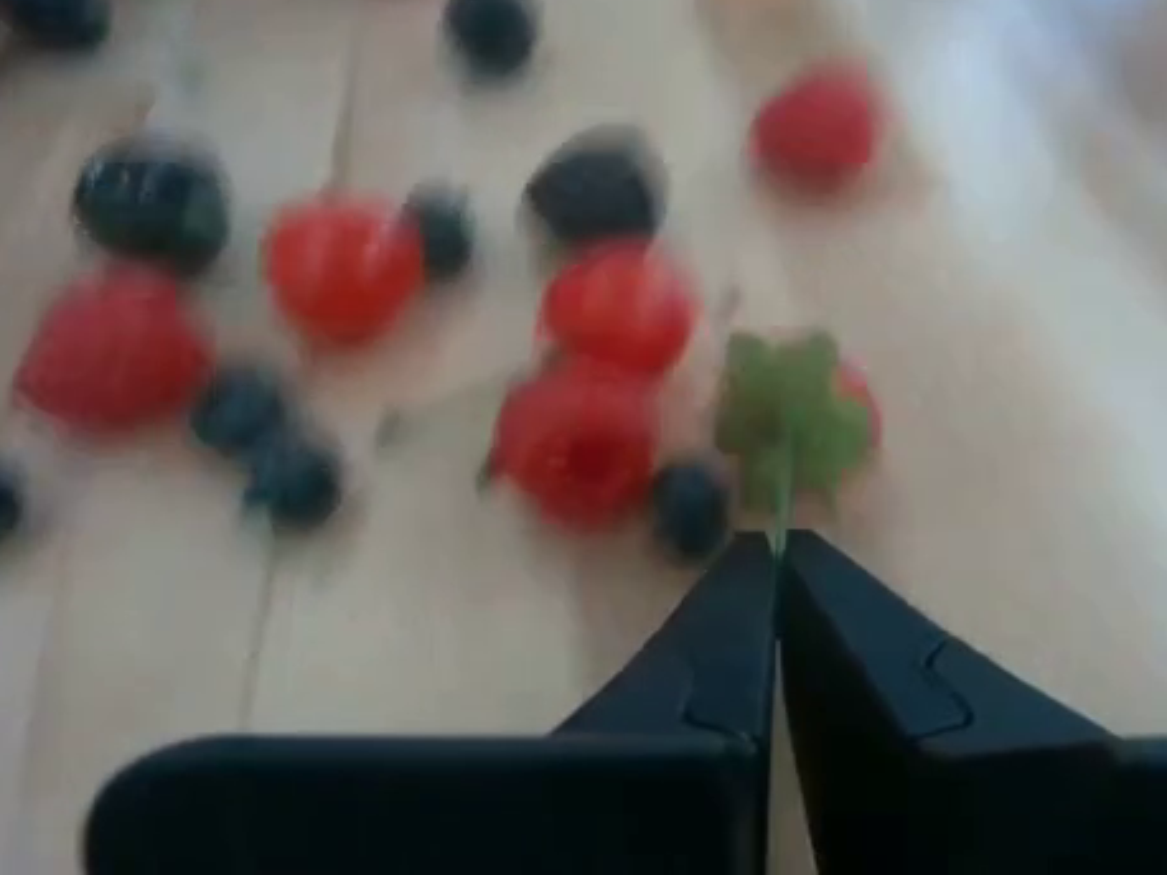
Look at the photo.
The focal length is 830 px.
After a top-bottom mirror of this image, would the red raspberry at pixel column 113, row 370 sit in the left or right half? left
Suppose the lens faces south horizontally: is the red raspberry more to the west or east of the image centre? east
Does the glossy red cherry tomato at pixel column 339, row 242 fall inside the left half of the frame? yes
